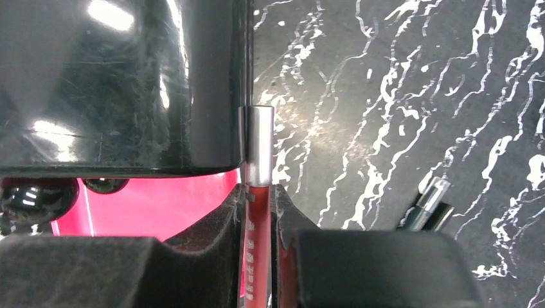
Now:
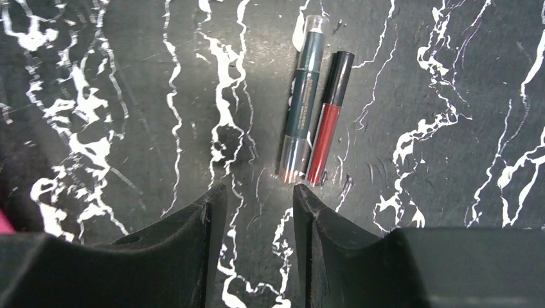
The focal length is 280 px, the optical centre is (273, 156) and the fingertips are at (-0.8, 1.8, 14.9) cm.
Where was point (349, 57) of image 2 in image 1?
[453, 211]
